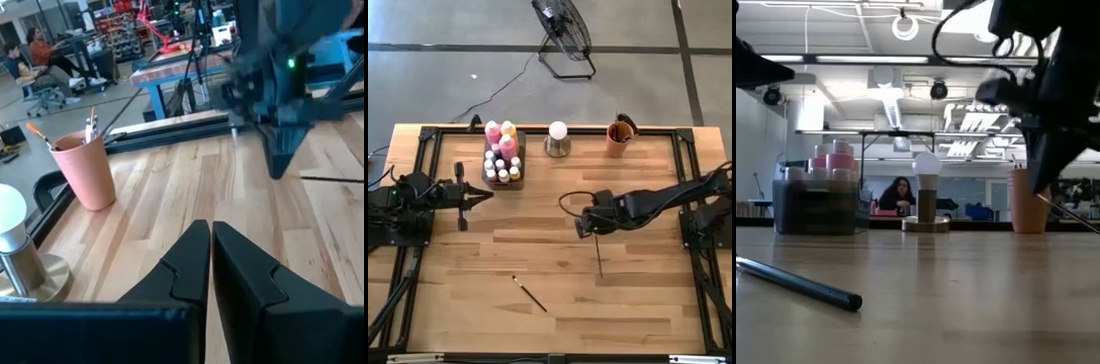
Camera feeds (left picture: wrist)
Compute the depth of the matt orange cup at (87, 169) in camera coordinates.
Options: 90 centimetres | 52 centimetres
52 centimetres
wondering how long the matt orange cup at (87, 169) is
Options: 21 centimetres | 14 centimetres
14 centimetres
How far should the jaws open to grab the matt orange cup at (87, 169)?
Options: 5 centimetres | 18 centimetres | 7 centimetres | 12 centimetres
7 centimetres
